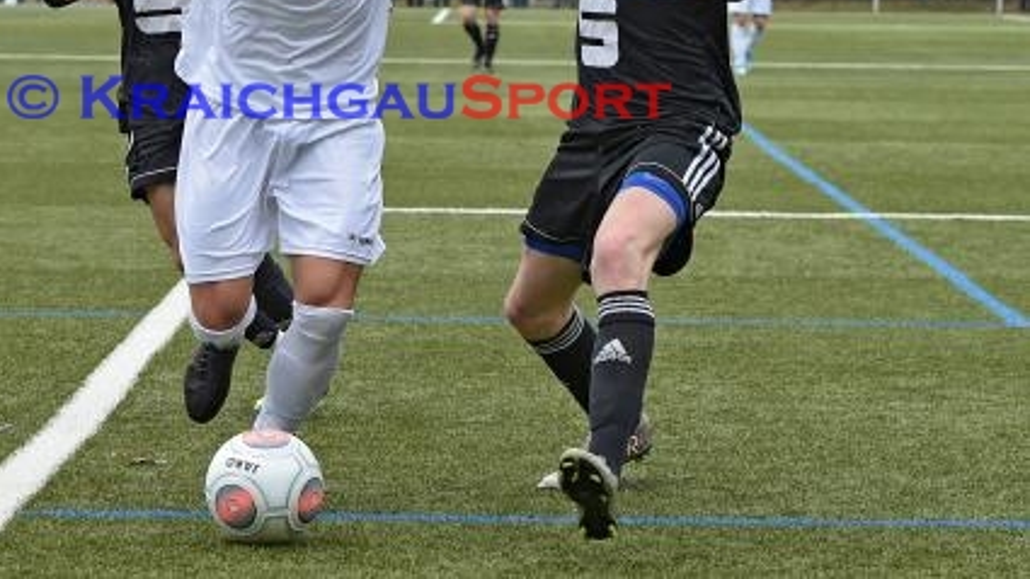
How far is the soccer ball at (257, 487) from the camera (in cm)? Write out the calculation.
Edges: (203, 487), (325, 487)
True span ≈ 29.1 cm
Span in pixels = 325 − 203 = 122 px
Focal length ≈ 2450 px
Distance = focal length × true span ÷ span in pixels = 2450 × 29.1 ÷ 122 = 584.4 cm
